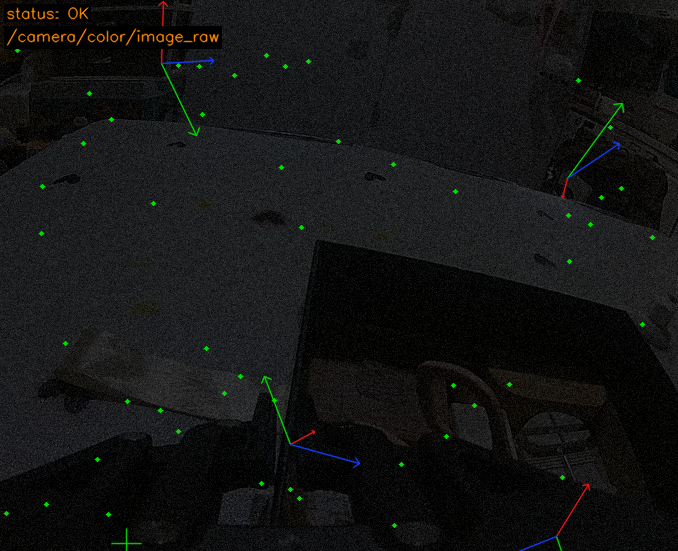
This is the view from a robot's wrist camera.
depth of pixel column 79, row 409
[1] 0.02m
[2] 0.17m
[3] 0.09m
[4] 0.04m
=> 2
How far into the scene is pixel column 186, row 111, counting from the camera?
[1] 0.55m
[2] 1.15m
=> 2
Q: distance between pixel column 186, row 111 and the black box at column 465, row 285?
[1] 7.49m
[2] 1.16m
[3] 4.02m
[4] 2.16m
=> 2
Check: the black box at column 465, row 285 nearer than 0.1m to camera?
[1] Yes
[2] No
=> 2
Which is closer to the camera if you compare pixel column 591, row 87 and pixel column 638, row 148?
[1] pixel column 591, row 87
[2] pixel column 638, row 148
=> 2
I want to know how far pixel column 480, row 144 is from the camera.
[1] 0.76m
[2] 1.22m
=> 2
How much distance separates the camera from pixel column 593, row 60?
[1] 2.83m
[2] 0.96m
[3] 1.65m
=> 1
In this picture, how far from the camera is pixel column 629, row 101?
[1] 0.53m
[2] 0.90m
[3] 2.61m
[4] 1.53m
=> 3
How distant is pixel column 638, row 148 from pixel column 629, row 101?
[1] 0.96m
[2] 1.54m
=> 1
